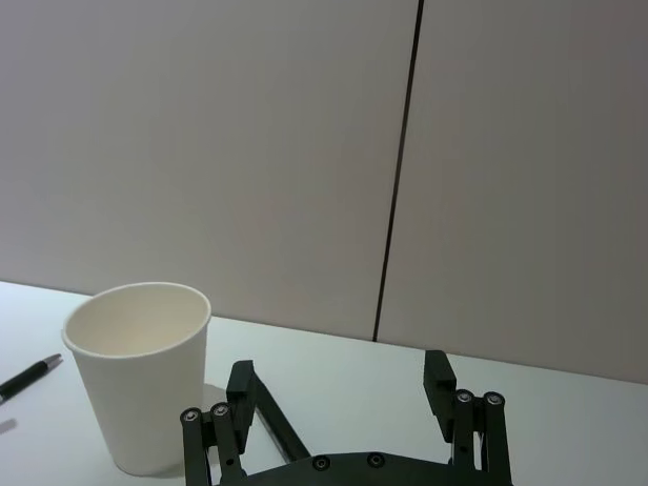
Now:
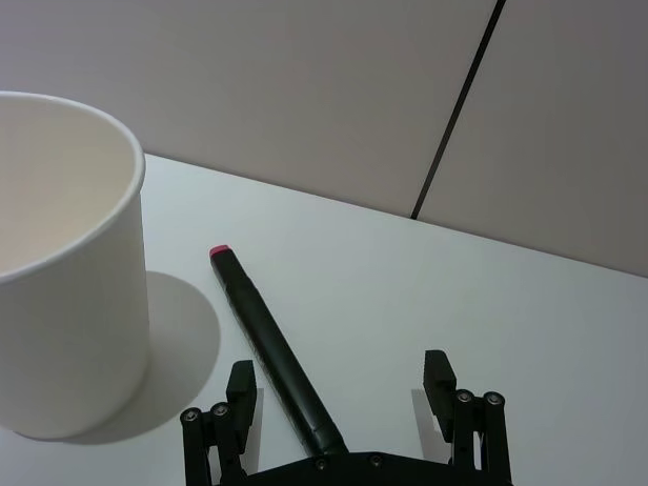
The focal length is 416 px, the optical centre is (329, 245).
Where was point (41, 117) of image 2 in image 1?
[159, 291]
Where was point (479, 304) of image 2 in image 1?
[417, 392]
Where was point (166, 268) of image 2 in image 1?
[208, 381]
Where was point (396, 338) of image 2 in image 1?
[357, 415]
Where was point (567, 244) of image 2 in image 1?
[482, 349]
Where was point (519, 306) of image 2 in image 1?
hidden
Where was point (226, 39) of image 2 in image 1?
[246, 241]
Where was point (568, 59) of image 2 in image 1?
[436, 236]
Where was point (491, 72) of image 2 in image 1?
[397, 246]
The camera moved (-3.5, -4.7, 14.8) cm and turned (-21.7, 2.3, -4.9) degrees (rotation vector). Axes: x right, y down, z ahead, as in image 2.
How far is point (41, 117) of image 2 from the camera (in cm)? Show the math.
In image 1: (159, 291)
Lens distortion: small
Corrected for the turn = (159, 291) rotated by (21.7, -2.3, 4.9) degrees = (136, 113)
Parallax in x = 136 - 41 = 95 px
Pixels from centre = 136 - 329 = -193 px
Depth = (focal length × move right - pixels from centre × move ahead) / parallax = (416 × (-3.5) - (-193) × 14.8) / 95 = (-1456 - (-2856.4)) / 95 = 1400.4 / 95 = 14.7 cm
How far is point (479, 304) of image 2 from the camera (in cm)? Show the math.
In image 1: (417, 392)
Lens distortion: small
Corrected for the turn = (417, 392) rotated by (21.7, -2.3, 4.9) degrees = (389, 234)
Parallax in x = 389 - 479 = -90 px
Pixels from centre = 389 - 329 = 60 px
Depth = (focal length × move right - pixels from centre × move ahead) / parallax = (416 × (-3.5) - 60 × 14.8) / (-90) = (-1456 - 888) / (-90) = -2344 / (-90) = 26.0 cm
